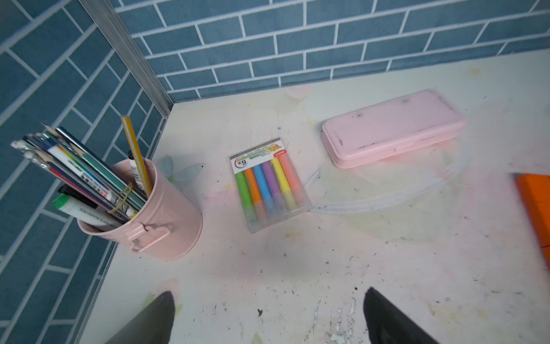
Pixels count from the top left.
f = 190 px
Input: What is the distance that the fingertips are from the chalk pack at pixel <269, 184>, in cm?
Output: About 21.8 cm
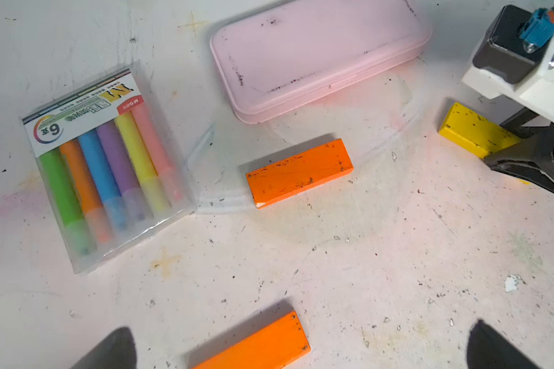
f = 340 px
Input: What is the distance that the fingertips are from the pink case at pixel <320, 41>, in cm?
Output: About 25.1 cm
